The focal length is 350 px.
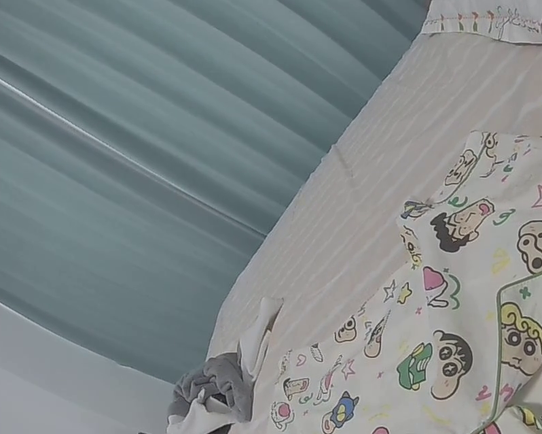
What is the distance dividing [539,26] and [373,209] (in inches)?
14.46

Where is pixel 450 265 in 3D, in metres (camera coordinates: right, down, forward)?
(0.149, 0.039, 0.268)

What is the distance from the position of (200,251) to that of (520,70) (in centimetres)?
180.3

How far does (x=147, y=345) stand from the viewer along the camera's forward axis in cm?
246.9

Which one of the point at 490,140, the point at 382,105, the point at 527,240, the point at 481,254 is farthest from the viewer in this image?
the point at 382,105

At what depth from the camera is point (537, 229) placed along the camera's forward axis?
0.664 feet

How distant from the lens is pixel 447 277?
10.32 inches

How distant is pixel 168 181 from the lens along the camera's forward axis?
6.005 feet

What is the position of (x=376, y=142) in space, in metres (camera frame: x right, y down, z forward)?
(0.233, -0.176, 0.789)

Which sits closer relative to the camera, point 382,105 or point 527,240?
point 527,240

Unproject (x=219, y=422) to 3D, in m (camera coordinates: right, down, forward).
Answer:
(-0.140, 0.438, 0.721)

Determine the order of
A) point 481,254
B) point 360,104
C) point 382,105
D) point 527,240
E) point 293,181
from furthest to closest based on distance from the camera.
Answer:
point 293,181 → point 360,104 → point 382,105 → point 481,254 → point 527,240

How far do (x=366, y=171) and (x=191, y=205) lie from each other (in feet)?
4.189

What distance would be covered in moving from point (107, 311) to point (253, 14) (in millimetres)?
1956

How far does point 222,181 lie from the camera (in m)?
1.778

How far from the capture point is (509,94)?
363 mm

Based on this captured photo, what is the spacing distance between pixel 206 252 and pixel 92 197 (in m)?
0.691

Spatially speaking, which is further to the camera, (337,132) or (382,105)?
(337,132)

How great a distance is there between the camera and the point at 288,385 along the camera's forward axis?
1.556 feet

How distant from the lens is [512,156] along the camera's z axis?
24.4 cm

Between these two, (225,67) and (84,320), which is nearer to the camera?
(225,67)

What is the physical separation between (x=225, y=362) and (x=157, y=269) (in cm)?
141.6

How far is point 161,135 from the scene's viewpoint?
1.726 metres
